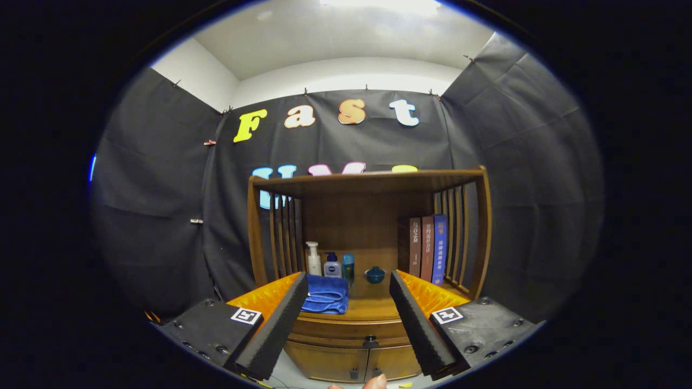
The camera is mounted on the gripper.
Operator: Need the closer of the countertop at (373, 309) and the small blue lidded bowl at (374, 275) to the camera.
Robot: the countertop
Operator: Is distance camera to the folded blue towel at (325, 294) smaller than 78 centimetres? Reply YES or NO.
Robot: YES
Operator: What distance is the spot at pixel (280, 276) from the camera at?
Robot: approx. 46.2 centimetres
